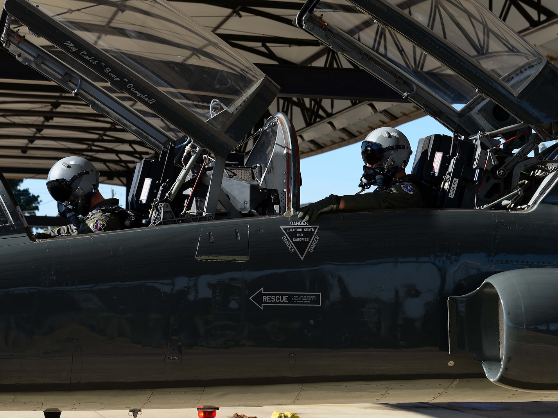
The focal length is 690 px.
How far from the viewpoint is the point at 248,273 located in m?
3.63

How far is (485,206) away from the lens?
444 cm

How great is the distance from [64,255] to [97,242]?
0.58 ft

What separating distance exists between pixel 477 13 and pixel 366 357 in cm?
236

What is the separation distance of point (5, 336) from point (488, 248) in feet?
8.78

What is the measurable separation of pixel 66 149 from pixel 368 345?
2501 cm

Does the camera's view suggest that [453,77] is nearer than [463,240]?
No

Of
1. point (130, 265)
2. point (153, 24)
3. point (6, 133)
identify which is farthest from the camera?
point (6, 133)

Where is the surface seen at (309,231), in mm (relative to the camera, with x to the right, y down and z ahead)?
(165, 121, 3802)

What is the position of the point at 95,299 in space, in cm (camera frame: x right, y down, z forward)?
(-91, 45, 339)

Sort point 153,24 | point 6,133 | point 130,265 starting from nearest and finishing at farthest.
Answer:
point 130,265 → point 153,24 → point 6,133

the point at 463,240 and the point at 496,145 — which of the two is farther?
the point at 496,145

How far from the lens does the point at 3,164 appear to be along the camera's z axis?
97.2 feet

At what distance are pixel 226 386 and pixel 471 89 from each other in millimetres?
2768

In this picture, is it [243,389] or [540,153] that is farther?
[540,153]

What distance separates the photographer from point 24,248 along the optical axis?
3.41 m

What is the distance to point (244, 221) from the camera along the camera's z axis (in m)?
3.75

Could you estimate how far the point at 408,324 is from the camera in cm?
385

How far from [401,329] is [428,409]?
418 inches

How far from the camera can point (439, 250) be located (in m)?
3.97

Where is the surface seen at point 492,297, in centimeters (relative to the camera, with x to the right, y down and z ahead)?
(117, 49, 384)

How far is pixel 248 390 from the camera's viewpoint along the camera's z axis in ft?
12.2

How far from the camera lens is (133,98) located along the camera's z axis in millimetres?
3974
